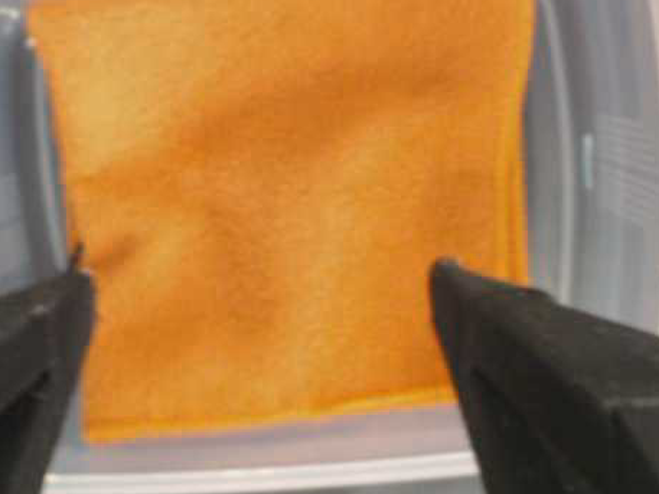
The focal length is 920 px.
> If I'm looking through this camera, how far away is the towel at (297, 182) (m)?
About 0.298 m.
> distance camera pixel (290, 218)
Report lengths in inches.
Its depth is about 11.8 in.
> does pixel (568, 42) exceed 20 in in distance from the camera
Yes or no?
No.
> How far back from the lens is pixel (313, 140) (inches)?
11.6 in or so.
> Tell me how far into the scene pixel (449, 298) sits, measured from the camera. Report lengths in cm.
15.1 cm, roughly.
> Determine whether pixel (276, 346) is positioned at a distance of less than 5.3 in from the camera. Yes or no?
No.
